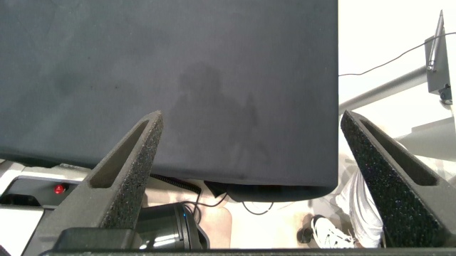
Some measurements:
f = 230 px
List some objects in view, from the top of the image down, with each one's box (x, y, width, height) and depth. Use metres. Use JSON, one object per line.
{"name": "red emergency stop button", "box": [54, 184, 12, 10], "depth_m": 0.753}
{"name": "white sneaker", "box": [311, 215, 45, 33], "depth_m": 1.003}

